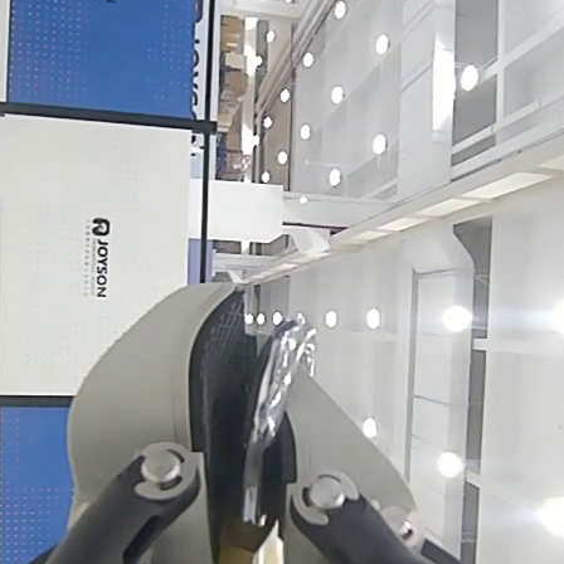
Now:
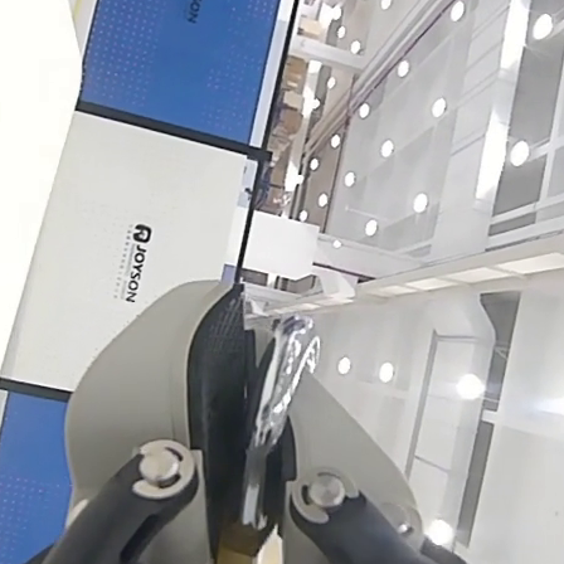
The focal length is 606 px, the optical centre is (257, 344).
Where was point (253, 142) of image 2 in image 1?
[198, 114]
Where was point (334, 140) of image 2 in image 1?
[283, 95]
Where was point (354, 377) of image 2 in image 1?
[342, 328]
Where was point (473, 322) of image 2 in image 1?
[450, 255]
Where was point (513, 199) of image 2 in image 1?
[470, 125]
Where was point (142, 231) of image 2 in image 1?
[100, 224]
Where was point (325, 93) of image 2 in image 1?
[266, 49]
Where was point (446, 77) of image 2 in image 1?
[384, 12]
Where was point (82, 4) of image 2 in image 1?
out of view
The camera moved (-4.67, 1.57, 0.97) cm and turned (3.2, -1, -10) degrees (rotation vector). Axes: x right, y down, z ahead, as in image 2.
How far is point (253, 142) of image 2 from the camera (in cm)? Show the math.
In image 1: (198, 114)
Lens distortion: small
Without the rotation = (198, 114) rotated by (-3.2, 1, 10) degrees = (247, 146)
Parallax in x = 247 − 253 = -6 px, too small to triangulate
Depth ≈ 301.0 cm
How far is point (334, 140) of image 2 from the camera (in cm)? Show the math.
In image 1: (283, 95)
Lens distortion: small
Without the rotation = (283, 95) rotated by (-3.2, 1, 10) degrees = (332, 142)
Parallax in x = 332 − 334 = -2 px, too small to triangulate
Depth ≈ 1214.1 cm
